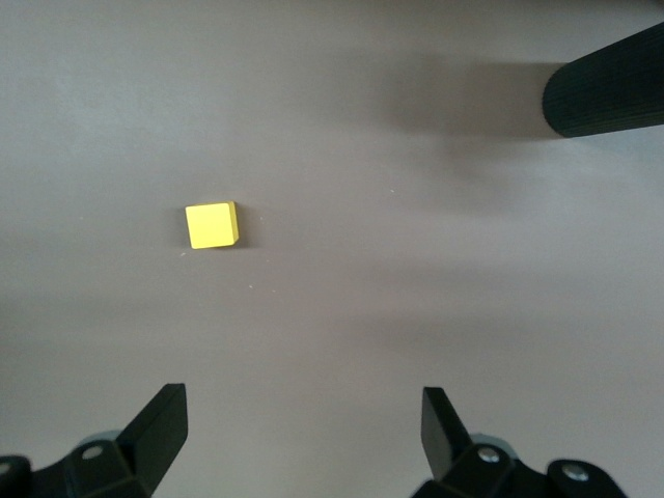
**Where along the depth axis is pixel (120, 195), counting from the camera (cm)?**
49.7

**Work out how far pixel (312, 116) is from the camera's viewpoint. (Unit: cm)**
50.0

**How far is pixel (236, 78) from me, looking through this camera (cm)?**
48.4

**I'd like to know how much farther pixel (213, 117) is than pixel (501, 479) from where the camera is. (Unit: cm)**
39.5

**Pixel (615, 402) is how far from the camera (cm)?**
61.6

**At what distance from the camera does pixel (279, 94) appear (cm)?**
49.2

